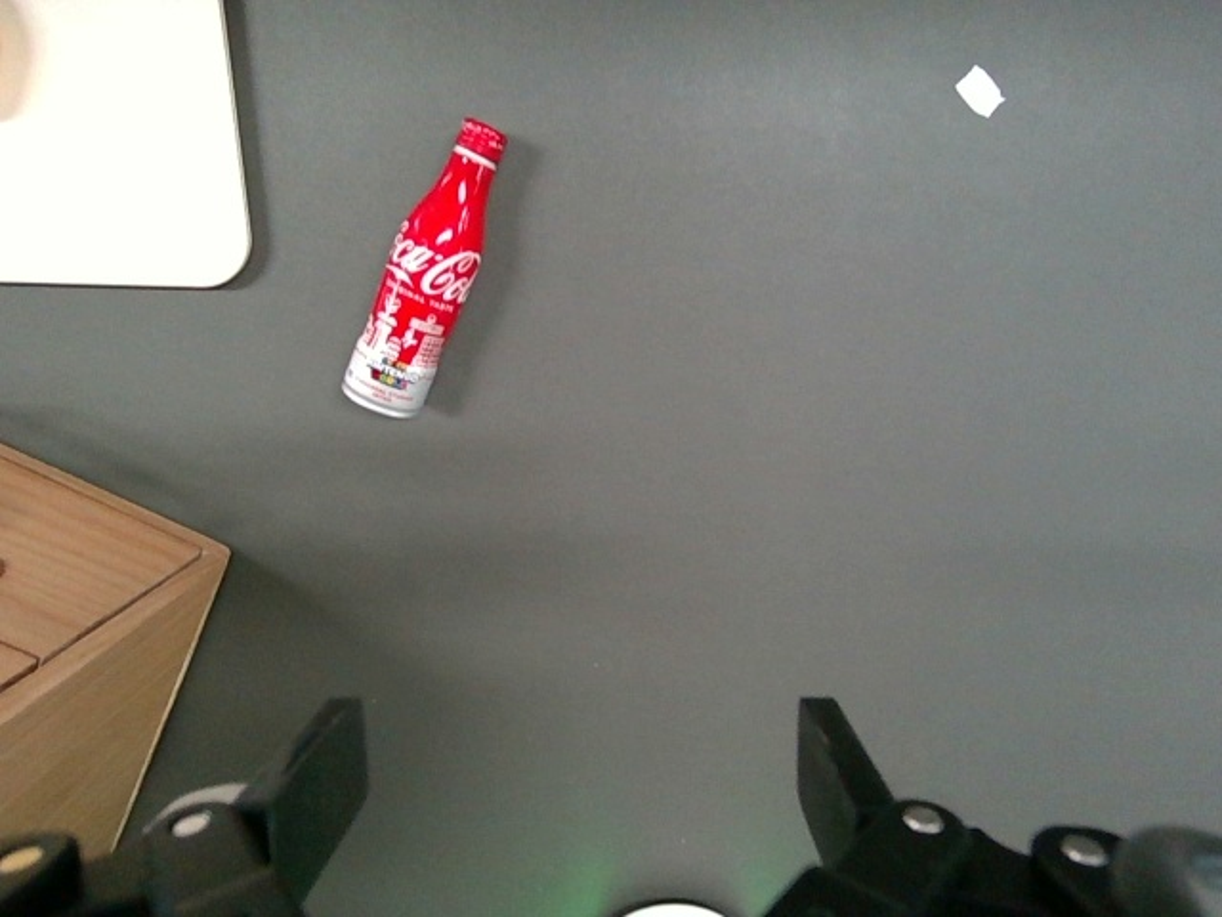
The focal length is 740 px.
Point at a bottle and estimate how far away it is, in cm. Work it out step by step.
Position in the image: (440, 243)
Edges: (377, 412), (484, 125)
Span in pixels = √((484 - 377)² + (412 - 125)²) = 306 px
Physical span ≈ 18.5 cm
Distance = focal length · physical span / span in pixels = 740 · 18.5 / 306 = 44.7 cm
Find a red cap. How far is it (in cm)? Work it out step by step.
Position in the image: (482, 138)
Edges: (462, 130), (503, 150)
Span in pixels = √((503 - 462)² + (150 - 130)²) = 46 px
Physical span ≈ 2.6 cm
Distance = focal length · physical span / span in pixels = 740 · 2.6 / 46 = 41.8 cm
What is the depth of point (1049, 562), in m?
0.541
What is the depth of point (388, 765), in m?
0.596
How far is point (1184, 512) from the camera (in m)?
0.530
